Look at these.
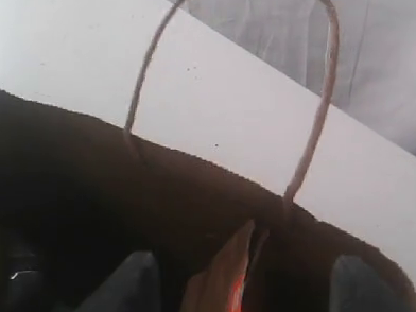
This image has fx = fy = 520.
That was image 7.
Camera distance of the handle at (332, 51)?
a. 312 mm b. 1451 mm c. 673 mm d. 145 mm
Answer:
c
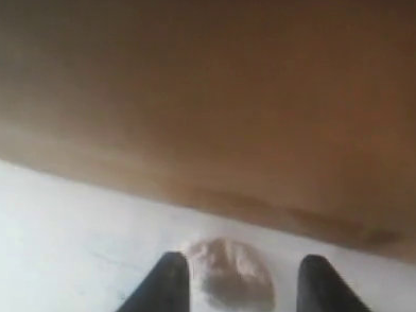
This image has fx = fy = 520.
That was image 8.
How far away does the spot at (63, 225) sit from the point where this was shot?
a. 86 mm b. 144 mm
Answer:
b
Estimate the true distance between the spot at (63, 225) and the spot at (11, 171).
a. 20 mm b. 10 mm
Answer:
a
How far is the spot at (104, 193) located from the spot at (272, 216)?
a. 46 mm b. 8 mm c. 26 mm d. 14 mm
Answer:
a
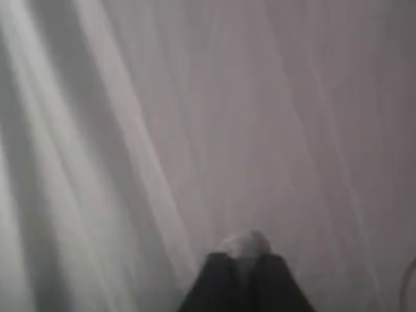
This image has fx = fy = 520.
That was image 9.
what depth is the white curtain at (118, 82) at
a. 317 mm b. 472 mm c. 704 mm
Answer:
b
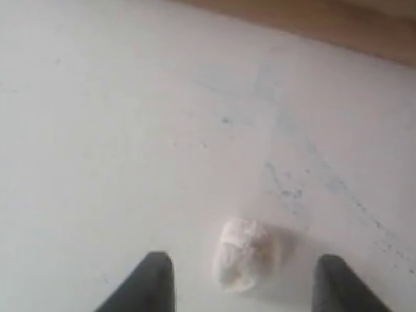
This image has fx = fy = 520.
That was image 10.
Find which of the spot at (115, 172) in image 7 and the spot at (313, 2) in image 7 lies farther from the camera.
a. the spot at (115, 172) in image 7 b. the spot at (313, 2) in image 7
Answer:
b
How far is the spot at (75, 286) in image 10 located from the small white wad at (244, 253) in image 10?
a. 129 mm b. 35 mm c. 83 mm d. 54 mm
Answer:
d
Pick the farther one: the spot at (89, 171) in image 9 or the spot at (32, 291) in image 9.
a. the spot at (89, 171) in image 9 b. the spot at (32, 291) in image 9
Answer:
b
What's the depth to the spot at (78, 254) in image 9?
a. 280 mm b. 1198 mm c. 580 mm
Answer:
c
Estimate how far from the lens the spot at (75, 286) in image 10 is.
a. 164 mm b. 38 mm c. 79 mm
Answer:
a
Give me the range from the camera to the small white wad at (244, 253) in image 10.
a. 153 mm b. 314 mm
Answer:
a
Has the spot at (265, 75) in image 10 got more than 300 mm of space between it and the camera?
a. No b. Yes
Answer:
a
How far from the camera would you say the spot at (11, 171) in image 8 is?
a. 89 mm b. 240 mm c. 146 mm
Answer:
c
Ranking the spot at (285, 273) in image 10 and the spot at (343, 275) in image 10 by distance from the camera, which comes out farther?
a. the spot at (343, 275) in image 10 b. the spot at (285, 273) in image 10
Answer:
b
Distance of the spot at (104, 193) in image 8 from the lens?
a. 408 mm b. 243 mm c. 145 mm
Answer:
c
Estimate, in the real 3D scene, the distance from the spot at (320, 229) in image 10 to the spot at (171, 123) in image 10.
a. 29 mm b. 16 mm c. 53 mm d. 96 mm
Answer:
c
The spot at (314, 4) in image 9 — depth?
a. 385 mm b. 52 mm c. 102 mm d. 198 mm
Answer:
a
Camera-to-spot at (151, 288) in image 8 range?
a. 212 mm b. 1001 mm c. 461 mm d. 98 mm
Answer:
d
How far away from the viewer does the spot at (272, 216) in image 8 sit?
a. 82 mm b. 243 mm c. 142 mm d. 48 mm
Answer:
c
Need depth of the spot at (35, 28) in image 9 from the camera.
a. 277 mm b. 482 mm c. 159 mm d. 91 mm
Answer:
b
